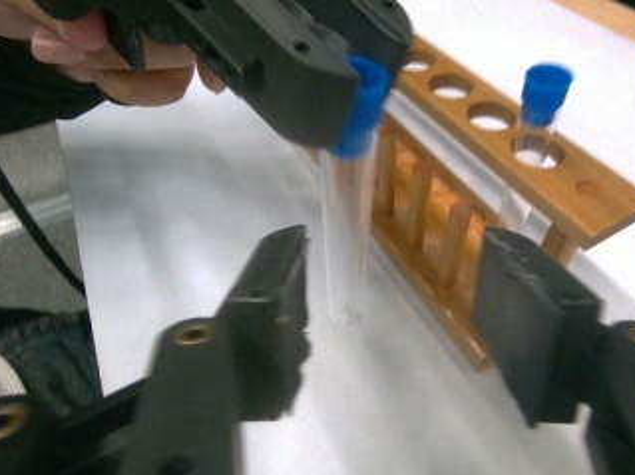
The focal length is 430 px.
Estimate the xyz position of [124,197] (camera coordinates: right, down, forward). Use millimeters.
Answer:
(-134, -28, 311)

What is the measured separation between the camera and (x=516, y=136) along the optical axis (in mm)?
177

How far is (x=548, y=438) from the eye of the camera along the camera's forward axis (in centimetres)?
18.5

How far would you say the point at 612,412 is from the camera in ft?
0.198

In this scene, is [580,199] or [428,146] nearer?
[580,199]

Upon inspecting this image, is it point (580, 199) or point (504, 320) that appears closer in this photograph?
point (504, 320)

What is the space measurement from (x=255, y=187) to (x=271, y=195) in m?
0.015

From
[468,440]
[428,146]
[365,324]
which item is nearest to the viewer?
[468,440]

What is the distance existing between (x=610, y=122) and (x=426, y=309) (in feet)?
0.746

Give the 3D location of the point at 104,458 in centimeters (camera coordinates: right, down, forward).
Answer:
(-3.2, 3.4, 6.8)

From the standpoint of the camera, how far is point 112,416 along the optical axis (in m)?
0.069

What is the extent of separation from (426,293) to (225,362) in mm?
177

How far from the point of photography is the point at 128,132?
36.1 cm

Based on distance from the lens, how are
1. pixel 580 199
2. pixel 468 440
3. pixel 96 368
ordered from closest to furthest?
pixel 580 199, pixel 468 440, pixel 96 368

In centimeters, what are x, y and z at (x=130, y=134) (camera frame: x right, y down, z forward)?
(-15.0, -8.3, 35.9)

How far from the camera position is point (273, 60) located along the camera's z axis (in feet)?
0.283

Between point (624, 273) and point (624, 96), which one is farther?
point (624, 96)

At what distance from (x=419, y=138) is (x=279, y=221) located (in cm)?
12.7

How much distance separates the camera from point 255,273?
0.086 m

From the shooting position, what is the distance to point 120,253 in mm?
279

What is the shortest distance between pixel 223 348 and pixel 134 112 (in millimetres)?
362

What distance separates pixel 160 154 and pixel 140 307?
0.445 ft

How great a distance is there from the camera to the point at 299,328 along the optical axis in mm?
91
